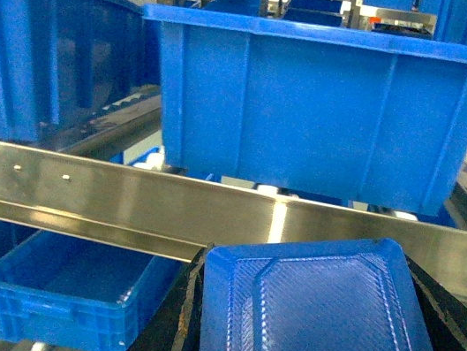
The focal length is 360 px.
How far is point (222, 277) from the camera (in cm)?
7.3
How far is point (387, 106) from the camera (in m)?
0.335
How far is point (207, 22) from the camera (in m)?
0.321
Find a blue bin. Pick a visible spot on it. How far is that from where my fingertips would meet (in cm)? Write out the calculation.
Where the fingertips would meet: pixel (296, 261), depth: about 10.0 cm
Blue bin: pixel (320, 312), depth: about 6.9 cm
Forward = object depth - fingertip depth = 6.9 - 10.0 = -3.1 cm
Right of the fingertips: about 0.2 cm
Down from the fingertips: about 0.3 cm
Straight-line distance = sqrt(forward^2 + right^2 + down^2) = sqrt((-3.1)^2 + 0.2^2 + 0.3^2) = 3.1 cm
